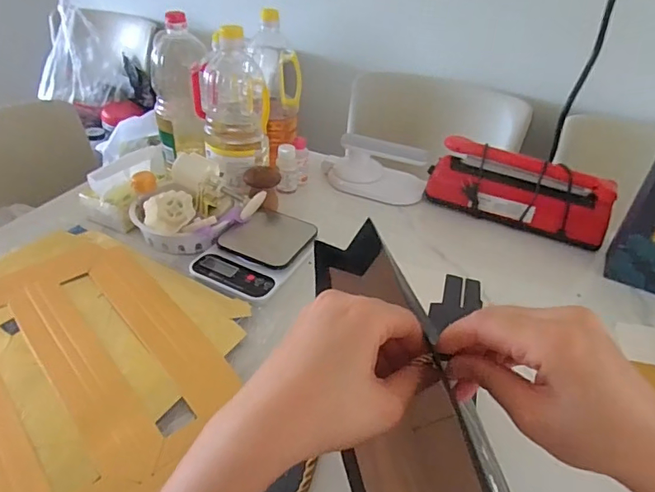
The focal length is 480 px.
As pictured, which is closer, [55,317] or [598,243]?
[55,317]

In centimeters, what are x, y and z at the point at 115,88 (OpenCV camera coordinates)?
(-60.1, -44.4, 135.3)

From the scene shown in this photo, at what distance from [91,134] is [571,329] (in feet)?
4.473

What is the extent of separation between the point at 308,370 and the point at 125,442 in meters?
0.324

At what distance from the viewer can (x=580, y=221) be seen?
2.483 feet

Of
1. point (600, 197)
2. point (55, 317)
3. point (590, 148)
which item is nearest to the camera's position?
point (55, 317)

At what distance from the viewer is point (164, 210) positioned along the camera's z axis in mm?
695

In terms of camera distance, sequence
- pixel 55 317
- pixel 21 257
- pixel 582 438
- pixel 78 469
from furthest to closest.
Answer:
1. pixel 21 257
2. pixel 55 317
3. pixel 78 469
4. pixel 582 438

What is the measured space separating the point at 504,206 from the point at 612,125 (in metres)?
0.384

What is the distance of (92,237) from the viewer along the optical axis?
2.345 feet

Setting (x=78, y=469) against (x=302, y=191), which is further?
(x=302, y=191)

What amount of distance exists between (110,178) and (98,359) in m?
0.296

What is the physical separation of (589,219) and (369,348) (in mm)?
638

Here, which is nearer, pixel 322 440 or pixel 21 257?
pixel 322 440

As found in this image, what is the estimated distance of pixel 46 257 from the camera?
66.6 centimetres

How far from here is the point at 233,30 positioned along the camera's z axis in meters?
0.687

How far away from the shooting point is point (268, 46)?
31.16 inches

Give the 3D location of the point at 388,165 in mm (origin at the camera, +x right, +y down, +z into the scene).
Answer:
(114, -149, 885)

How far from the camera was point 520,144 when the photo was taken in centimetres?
110.1

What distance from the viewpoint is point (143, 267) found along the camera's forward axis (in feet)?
2.163

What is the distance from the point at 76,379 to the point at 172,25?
52.8 cm

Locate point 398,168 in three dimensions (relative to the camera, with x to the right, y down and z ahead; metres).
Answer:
(0.131, -0.142, 0.879)

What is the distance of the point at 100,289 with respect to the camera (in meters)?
0.620
